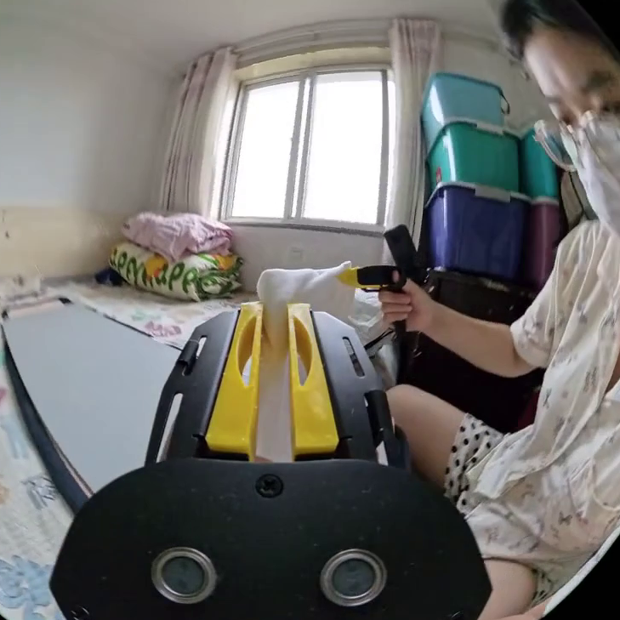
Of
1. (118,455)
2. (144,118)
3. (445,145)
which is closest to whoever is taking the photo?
(118,455)

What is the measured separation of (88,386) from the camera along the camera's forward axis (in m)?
0.46

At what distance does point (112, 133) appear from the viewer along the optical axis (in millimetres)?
1520

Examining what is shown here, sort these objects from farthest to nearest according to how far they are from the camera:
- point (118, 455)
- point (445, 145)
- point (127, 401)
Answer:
point (445, 145) > point (127, 401) > point (118, 455)

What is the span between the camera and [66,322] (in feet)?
2.51

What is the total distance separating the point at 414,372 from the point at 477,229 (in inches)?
28.87

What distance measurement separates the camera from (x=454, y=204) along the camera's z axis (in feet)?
3.14

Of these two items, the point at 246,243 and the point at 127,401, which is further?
the point at 246,243

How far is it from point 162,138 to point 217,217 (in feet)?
4.16

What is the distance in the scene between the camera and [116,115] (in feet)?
4.78

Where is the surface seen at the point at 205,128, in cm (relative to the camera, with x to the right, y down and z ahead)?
(-98.9, -182.0, 181.8)

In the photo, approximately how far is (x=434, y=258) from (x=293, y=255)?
111.6cm

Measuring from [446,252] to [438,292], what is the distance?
21.0 centimetres

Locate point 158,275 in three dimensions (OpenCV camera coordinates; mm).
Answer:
(-1123, -256, 1541)

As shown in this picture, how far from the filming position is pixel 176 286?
1520mm

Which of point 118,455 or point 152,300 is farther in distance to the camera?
point 152,300

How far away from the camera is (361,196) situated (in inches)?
77.78

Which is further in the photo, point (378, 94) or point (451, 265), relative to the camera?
point (378, 94)

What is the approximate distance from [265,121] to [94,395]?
9.101 ft

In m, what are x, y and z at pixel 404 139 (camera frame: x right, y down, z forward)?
(0.698, -1.160, 1.353)

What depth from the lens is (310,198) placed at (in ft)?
6.92

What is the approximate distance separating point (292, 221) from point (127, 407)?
6.307ft

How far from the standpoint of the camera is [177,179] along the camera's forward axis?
204.2 centimetres
